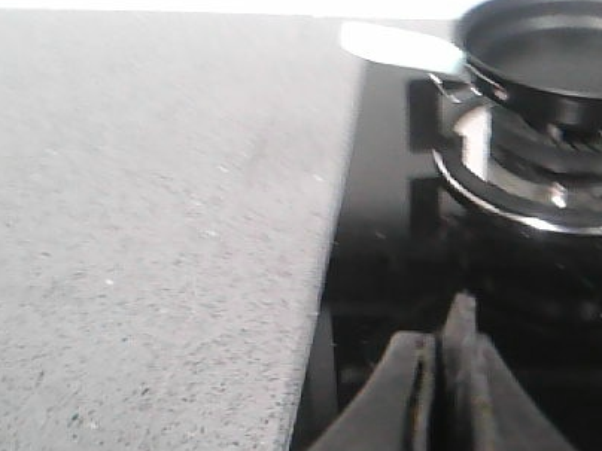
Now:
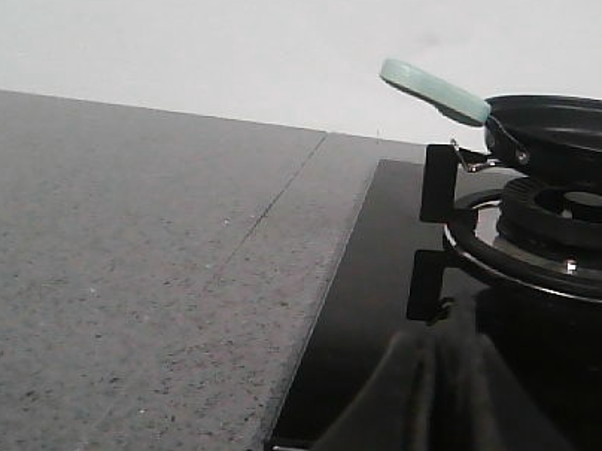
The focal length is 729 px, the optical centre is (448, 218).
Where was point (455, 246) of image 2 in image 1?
[447, 175]
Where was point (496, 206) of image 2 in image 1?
[485, 112]
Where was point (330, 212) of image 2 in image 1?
[323, 139]
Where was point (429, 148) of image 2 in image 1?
[410, 86]
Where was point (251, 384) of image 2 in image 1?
[266, 380]
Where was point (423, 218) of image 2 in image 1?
[413, 150]
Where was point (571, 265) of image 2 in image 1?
[560, 189]
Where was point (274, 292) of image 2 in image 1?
[278, 259]
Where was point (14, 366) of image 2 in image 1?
[56, 388]
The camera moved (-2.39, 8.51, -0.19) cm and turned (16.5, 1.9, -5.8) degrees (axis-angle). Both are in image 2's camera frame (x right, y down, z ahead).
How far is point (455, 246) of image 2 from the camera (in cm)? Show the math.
In image 1: (447, 175)
Lens distortion: small
Corrected for the turn = (447, 175) rotated by (-16.5, -1.9, 5.8) degrees = (416, 387)
Shift in y = 387 - 246 = 141 px
Pixels from centre = 387 - 218 = 169 px
Depth = (focal length × move down - pixels from centre × move ahead) / shift = (729 × 8.51 - 169 × (-0.19)) / 141 = (6203.79 - (-32.11)) / 141 = 6235.9 / 141 = 44.2 cm
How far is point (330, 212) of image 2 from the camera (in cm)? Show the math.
In image 1: (323, 139)
Lens distortion: small
Corrected for the turn = (323, 139) rotated by (-16.5, -1.9, 5.8) degrees = (295, 337)
Shift in y = 337 - 212 = 125 px
Pixels from centre = 337 - 218 = 119 px
Depth = (focal length × move down - pixels from centre × move ahead) / shift = (729 × 8.51 - 119 × (-0.19)) / 125 = (6203.79 - (-22.61)) / 125 = 6226.4 / 125 = 49.8 cm
